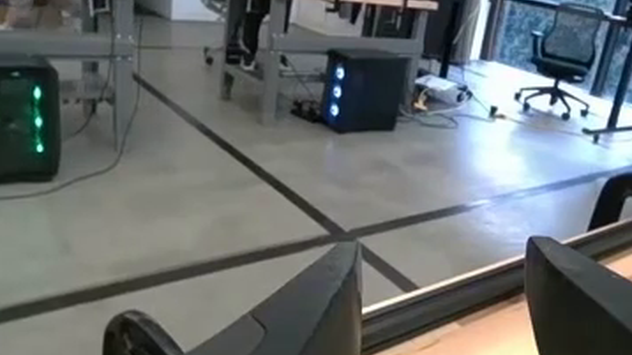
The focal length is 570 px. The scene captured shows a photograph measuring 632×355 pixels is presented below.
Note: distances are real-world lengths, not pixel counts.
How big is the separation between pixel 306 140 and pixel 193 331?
75.43 inches

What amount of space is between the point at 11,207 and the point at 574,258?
251.5 cm

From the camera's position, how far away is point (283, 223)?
2434mm

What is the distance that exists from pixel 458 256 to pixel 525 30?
3.95 meters

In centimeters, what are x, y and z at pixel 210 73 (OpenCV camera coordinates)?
(-82.4, -83.8, 471.0)

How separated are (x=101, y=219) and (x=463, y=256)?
1433 millimetres

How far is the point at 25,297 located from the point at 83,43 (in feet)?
4.25

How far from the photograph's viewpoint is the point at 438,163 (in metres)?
3.39

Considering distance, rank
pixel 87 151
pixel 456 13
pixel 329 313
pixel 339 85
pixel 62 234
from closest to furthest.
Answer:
pixel 329 313
pixel 62 234
pixel 87 151
pixel 339 85
pixel 456 13

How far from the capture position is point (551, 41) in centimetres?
497.4

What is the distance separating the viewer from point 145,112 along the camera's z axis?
3603 millimetres

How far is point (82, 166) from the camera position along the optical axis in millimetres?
2740

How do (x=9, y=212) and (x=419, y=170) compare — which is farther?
(x=419, y=170)

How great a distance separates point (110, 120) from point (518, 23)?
159.78 inches

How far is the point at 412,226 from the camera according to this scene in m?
2.55

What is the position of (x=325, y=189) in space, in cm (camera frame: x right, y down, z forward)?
(5.6, 5.9, 283.2)

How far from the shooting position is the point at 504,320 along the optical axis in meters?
0.43

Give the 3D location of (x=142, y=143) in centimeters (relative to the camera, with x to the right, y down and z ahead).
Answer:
(-88.7, -17.6, 309.5)

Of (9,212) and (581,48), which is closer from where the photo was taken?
(9,212)

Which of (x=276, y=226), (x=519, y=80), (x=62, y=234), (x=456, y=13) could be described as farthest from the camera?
(x=519, y=80)

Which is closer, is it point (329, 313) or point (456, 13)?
point (329, 313)

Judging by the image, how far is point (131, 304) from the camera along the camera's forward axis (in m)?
1.81

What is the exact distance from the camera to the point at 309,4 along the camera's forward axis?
402.6 centimetres
